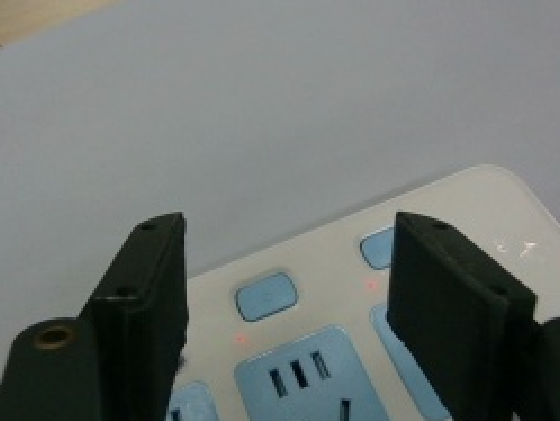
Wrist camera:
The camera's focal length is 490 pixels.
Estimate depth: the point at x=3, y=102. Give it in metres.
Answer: ~0.243 m
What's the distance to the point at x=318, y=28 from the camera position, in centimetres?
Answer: ~25.6 cm
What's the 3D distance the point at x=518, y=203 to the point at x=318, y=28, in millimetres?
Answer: ~144 mm
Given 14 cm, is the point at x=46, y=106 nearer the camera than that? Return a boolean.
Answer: False
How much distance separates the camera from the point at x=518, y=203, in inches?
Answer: ~6.3 in
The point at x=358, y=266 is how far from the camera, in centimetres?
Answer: ~15.2 cm
